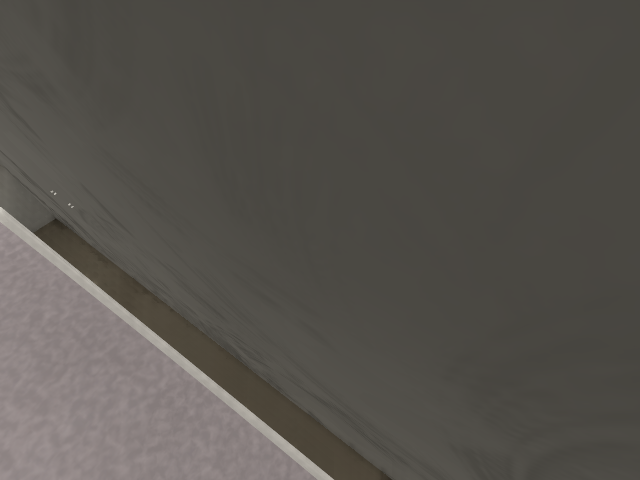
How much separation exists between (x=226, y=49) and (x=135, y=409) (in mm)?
1908

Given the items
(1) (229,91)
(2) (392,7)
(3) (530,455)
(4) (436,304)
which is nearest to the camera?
(2) (392,7)

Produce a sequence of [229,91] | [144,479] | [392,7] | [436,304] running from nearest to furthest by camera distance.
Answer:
[392,7] → [229,91] → [436,304] → [144,479]

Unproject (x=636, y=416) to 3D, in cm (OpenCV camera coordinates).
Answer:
(24.4, 13.6, 22.8)

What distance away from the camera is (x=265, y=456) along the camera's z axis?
1.50m

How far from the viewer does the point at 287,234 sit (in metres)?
0.34

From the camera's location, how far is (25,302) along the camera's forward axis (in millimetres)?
1778

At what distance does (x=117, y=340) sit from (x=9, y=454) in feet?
2.00

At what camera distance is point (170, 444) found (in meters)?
1.48

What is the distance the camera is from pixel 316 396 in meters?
1.03

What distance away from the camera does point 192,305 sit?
3.995 feet

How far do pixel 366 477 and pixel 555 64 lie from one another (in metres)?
1.86

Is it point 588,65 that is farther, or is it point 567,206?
point 567,206

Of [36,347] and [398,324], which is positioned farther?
[36,347]

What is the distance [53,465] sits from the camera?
139.2 cm

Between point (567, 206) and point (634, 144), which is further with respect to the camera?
point (567, 206)

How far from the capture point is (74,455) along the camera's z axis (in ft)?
4.66

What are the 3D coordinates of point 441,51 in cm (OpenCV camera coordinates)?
(5.6, -8.7, 13.7)

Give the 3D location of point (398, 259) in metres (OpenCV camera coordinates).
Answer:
(0.069, 0.017, 0.260)

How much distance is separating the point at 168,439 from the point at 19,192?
173.5 centimetres

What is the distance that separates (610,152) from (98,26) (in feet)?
1.29

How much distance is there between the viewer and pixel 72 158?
662 millimetres

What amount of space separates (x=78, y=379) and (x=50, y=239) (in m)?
1.01
